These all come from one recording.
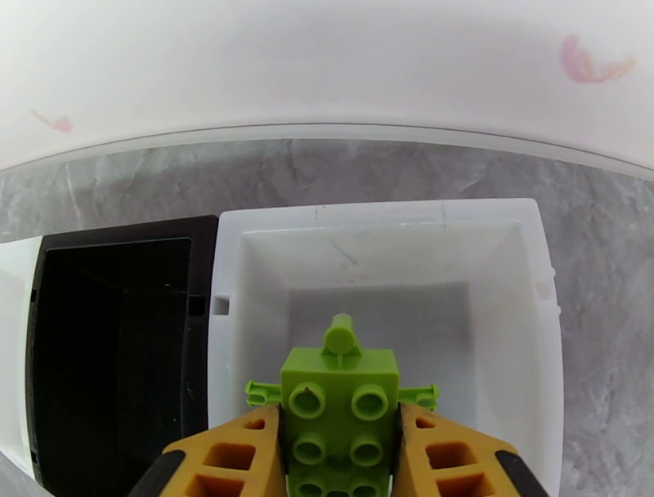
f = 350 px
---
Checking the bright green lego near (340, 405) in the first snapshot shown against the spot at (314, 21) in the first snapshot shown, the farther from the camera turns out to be the spot at (314, 21) in the first snapshot shown.
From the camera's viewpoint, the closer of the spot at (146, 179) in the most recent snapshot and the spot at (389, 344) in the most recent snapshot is the spot at (389, 344) in the most recent snapshot.
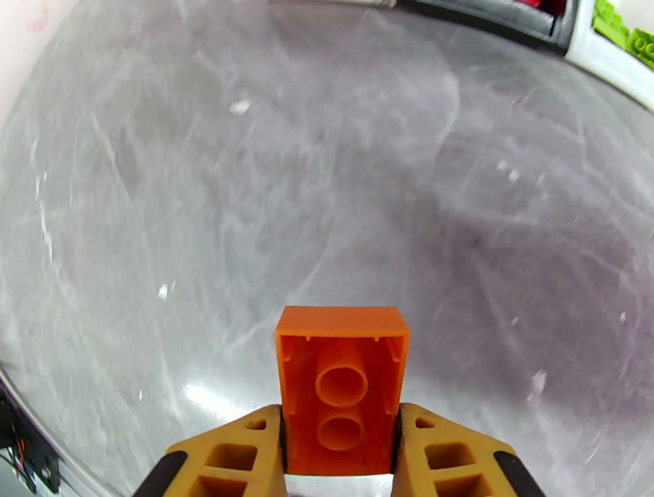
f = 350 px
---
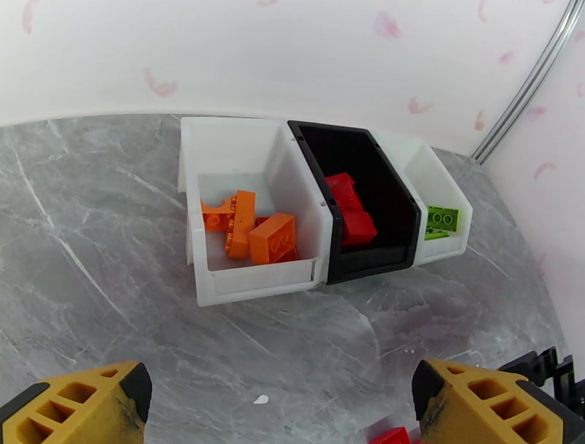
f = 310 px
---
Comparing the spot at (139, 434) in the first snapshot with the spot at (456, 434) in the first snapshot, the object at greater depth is the spot at (139, 434) in the first snapshot.
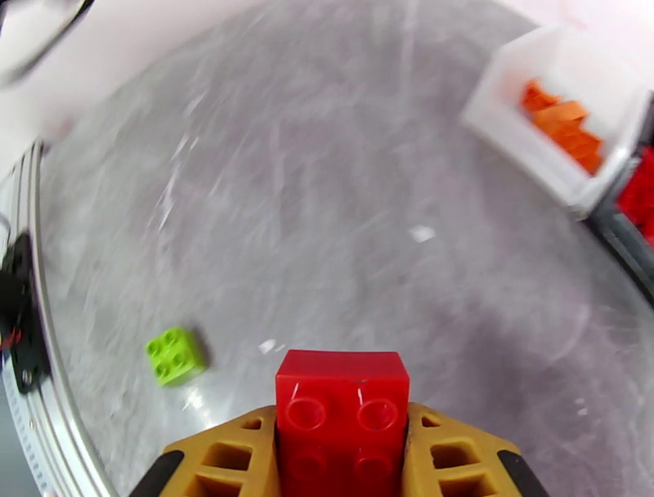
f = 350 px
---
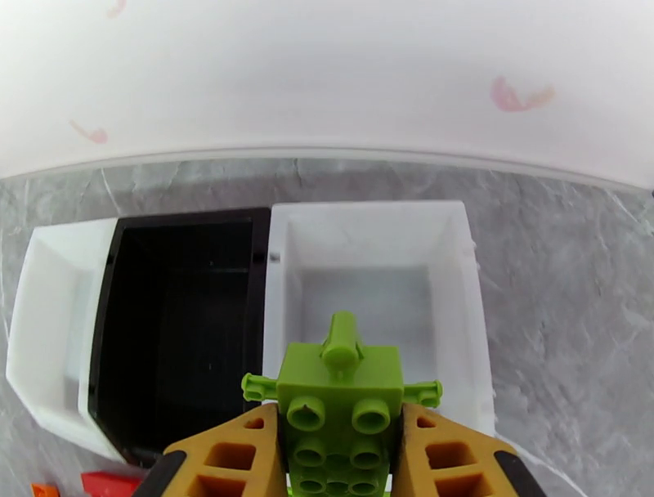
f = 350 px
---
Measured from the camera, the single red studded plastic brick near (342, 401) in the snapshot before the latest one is 3 inches away.
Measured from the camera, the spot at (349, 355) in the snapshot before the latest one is 4 inches away.
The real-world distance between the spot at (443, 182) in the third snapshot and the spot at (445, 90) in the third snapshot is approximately 11 inches.
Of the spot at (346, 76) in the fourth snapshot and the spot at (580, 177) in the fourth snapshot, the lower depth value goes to the spot at (580, 177) in the fourth snapshot.
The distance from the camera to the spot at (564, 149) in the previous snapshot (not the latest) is 8 inches.
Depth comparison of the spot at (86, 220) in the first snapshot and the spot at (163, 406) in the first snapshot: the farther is the spot at (86, 220) in the first snapshot.
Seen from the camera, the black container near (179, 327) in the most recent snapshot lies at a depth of 10 inches.
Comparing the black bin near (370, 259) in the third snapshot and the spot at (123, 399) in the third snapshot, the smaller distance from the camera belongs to the spot at (123, 399) in the third snapshot.
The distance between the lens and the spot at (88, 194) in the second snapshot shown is 8 inches.
